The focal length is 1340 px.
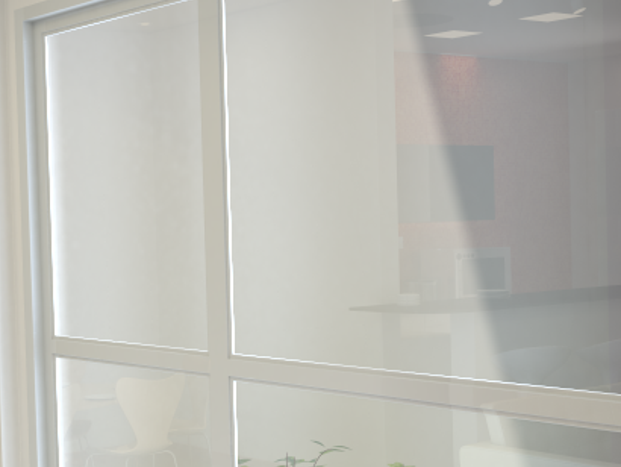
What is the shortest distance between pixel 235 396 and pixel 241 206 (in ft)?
2.24

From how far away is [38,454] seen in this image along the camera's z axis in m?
5.84

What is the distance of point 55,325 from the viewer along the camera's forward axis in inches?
229

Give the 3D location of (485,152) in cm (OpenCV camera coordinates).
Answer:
(50, -23, 386)

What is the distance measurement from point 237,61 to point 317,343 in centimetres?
105

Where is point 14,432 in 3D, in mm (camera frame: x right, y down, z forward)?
(-1329, 894, 5936)

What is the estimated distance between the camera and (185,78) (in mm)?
4988

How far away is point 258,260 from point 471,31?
4.01 ft

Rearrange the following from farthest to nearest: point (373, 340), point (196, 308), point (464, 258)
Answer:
point (196, 308)
point (373, 340)
point (464, 258)

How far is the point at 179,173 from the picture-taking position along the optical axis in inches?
198

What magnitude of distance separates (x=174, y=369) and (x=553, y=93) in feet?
6.73

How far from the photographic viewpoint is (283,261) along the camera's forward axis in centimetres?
457

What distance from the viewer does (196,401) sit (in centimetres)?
500

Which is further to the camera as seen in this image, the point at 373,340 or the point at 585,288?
the point at 373,340

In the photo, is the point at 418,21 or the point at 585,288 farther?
the point at 418,21

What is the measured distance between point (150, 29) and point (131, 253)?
885 millimetres

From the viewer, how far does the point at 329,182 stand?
14.4 ft

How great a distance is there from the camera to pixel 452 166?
3.96 metres

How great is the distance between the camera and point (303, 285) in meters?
4.50

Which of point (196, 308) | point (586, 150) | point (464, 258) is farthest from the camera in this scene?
point (196, 308)

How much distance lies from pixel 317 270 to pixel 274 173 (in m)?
0.39

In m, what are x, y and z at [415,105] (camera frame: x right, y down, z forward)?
(0.31, -0.38, 4.07)
